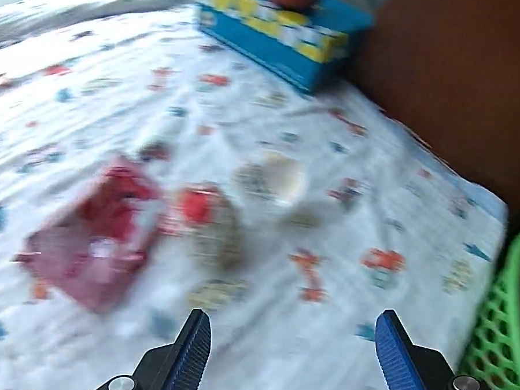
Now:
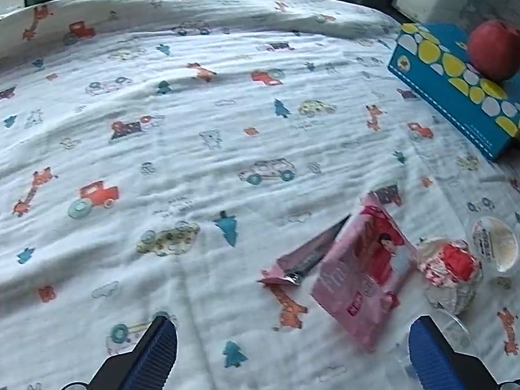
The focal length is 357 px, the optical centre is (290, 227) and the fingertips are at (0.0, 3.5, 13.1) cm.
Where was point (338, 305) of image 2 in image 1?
[55, 269]
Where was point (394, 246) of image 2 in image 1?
[140, 203]
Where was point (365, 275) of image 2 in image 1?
[97, 236]
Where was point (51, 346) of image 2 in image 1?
out of view
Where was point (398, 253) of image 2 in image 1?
[146, 208]
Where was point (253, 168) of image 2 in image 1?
[27, 158]
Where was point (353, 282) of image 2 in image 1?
[77, 245]
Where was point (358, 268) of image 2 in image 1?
[89, 231]
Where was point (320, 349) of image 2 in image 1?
[67, 317]
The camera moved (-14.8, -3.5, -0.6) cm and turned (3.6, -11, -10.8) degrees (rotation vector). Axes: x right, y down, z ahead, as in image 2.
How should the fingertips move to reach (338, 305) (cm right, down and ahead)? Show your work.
Match in image 1: (55, 269)
Lens distortion: too large to triangulate
Depth ≈ 22.5 cm
Right of the camera = (x − centre x) × depth ÷ focal length = (338 − 290) × 22.5 ÷ 357 = 3.0 cm
Down from the camera = (y − centre y) × depth ÷ focal length = (305 − 227) × 22.5 ÷ 357 = 4.9 cm
Offset = (right, down, depth) − fingertips = (3.0, 4.9, 22.5) − (0.0, 3.5, 13.1) = (3.0, 1.4, 9.4) cm
Would closing now pinch that exact spot? no
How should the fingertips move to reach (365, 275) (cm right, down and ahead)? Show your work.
Match in image 1: (97, 236)
Lens distortion: too large to triangulate
Depth ≈ 26.0 cm
Right of the camera = (x − centre x) × depth ÷ focal length = (365 − 290) × 26.0 ÷ 357 = 5.5 cm
Down from the camera = (y − centre y) × depth ÷ focal length = (275 − 227) × 26.0 ÷ 357 = 3.5 cm
Offset = (right, down, depth) − fingertips = (5.5, 3.5, 26.0) − (0.0, 3.5, 13.1) = (5.5, 0.0, 12.9) cm
Would closing now pinch that exact spot? no
